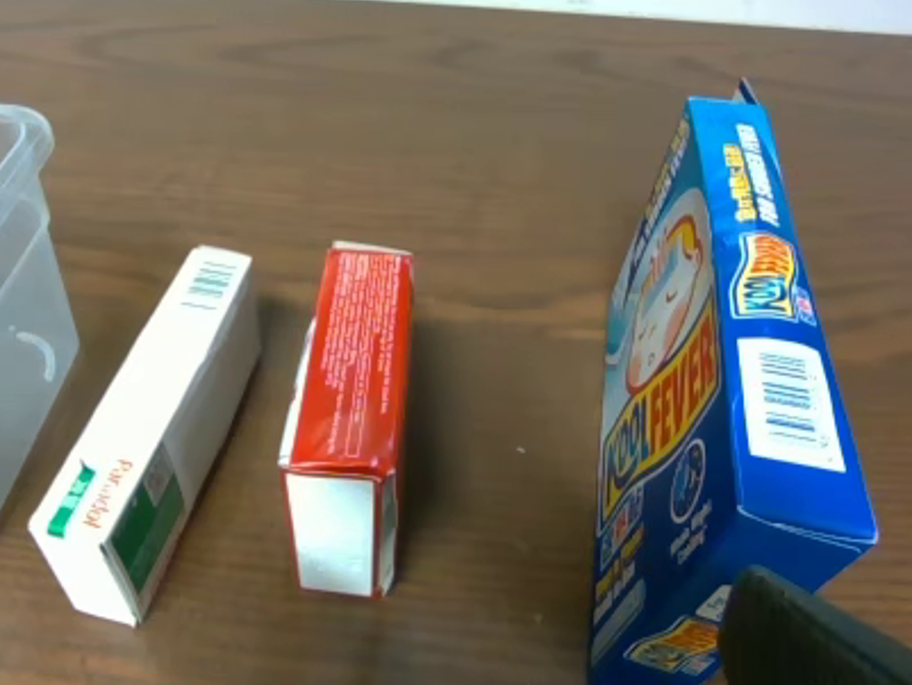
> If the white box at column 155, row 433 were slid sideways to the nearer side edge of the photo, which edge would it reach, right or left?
left
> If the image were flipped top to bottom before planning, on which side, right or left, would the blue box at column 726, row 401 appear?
right
